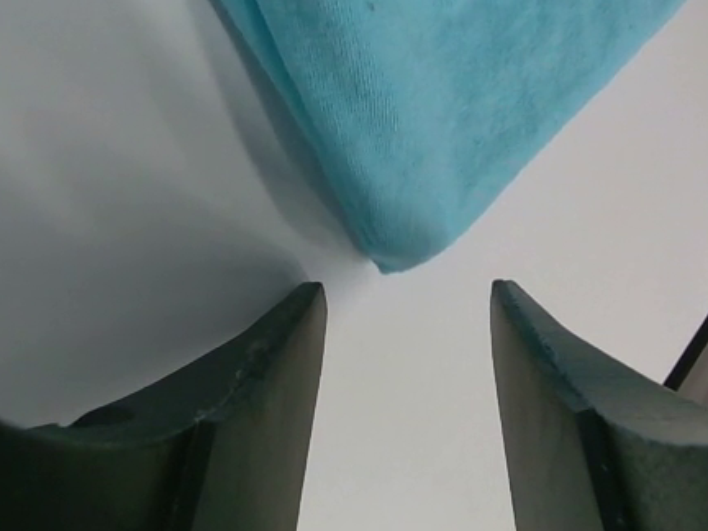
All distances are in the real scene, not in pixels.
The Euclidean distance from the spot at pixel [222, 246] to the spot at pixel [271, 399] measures 4 cm.
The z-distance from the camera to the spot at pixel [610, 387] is 8 cm.
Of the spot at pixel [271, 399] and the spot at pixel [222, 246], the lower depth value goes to the spot at pixel [271, 399].
